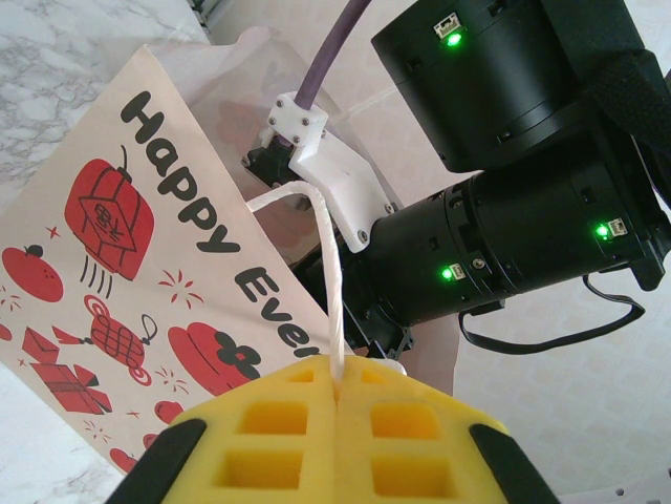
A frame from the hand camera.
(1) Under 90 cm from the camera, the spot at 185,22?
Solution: Yes
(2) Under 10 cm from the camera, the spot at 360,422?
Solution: Yes
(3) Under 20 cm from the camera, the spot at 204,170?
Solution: Yes
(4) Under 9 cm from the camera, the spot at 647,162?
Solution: No
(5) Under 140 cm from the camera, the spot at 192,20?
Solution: Yes
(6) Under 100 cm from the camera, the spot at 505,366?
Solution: Yes
